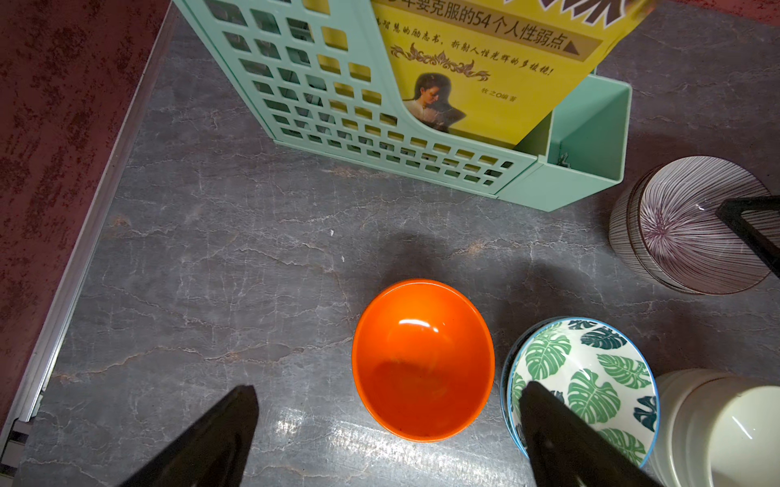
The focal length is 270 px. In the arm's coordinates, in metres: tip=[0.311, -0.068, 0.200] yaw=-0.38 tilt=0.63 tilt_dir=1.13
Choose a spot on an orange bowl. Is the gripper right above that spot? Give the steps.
Orange bowl: at (421, 358)
Spot straight below the gripper: (381, 332)
Error right in the image: about 0.038 m
Error up in the image: about -0.026 m
Image right, in the arm's axes = (cos(yaw), sin(yaw)) = (cos(-0.38), sin(-0.38)) = (0.929, -0.371)
Image up, in the arm's axes = (-sin(yaw), cos(yaw)) = (0.371, 0.929)
Move = error right * image right + error up * image up = 0.038 * (0.929, -0.371) + (-0.026) * (0.371, 0.929) = (0.026, -0.038) m
New position = tip + move = (0.311, -0.068) + (0.026, -0.038) = (0.337, -0.106) m
Length of the move = sqrt(0.026^2 + (-0.038)^2) = 0.046 m
Lined up (within 0.02 m)? 0.046 >= 0.02, so no
